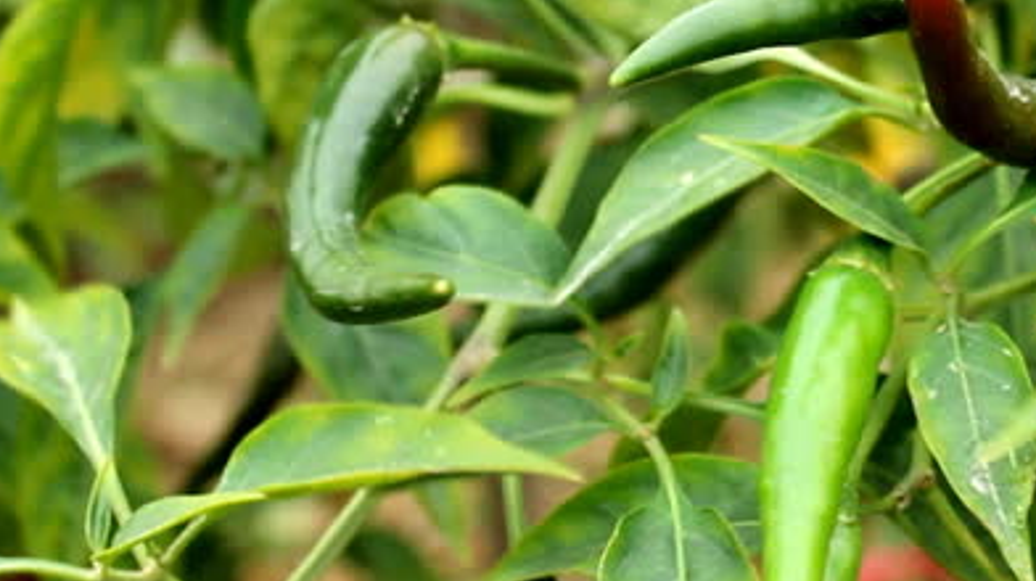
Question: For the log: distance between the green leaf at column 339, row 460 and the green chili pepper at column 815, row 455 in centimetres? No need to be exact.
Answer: 8 centimeters.

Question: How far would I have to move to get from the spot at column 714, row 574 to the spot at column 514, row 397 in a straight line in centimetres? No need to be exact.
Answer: 6 centimeters.

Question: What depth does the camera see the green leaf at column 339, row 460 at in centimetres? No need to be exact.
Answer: 51 centimeters.

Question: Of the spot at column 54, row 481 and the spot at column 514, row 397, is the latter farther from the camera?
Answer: No.

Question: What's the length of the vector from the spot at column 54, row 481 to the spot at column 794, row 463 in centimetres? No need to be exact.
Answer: 25 centimeters.

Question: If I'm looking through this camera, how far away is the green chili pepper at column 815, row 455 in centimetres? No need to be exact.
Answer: 48 centimeters.

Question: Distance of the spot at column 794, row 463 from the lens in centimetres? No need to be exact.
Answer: 48 centimeters.

